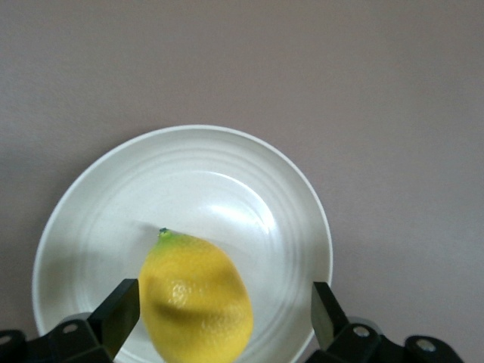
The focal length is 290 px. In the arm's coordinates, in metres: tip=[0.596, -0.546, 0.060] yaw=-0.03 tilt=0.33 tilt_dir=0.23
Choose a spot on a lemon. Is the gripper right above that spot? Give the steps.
Lemon: pixel (198, 298)
Going straight down, the gripper lands at: (225, 295)
Gap right in the image ≈ -0.016 m
Gap up in the image ≈ 0.003 m
Image right, in the arm's axes = (cos(yaw), sin(yaw)) = (cos(-0.03), sin(-0.03)) = (1.000, -0.030)
Image up, in the arm's axes = (-sin(yaw), cos(yaw)) = (0.030, 1.000)
Move = gap right * image right + gap up * image up = -0.016 * (1.000, -0.030) + 0.003 * (0.030, 1.000) = (-0.016, 0.003) m
Target = tip + move = (0.596, -0.546) + (-0.016, 0.003) = (0.580, -0.543) m
Length of the move = sqrt((-0.016)^2 + 0.003^2) = 0.016 m
Lined up (within 0.02 m)? 0.016 < 0.02, so yes
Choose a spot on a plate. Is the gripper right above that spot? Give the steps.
Plate: pixel (249, 181)
Going straight down, the gripper lands at: (225, 295)
Gap right in the image ≈ 0.034 m
Gap up in the image ≈ 0.064 m
Image right, in the arm's axes = (cos(yaw), sin(yaw)) = (cos(-0.03), sin(-0.03)) = (1.000, -0.030)
Image up, in the arm's axes = (-sin(yaw), cos(yaw)) = (0.030, 1.000)
Move = gap right * image right + gap up * image up = 0.034 * (1.000, -0.030) + 0.064 * (0.030, 1.000) = (0.036, 0.063) m
Target = tip + move = (0.596, -0.546) + (0.036, 0.063) = (0.632, -0.483) m
Length of the move = sqrt(0.036^2 + 0.063^2) = 0.073 m
Lined up (within 0.02 m)? 0.073 >= 0.02, so no
